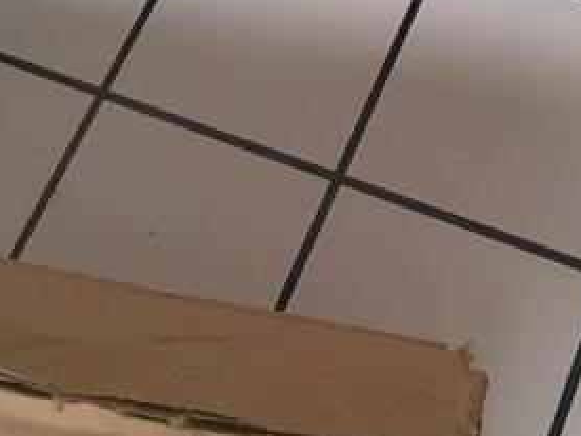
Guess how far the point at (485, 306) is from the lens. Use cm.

27.4

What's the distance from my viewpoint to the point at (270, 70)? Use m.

0.317

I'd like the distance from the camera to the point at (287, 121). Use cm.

31.0

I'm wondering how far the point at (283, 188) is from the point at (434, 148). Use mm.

56

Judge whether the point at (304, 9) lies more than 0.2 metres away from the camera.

yes

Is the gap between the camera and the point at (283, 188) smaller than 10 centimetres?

no

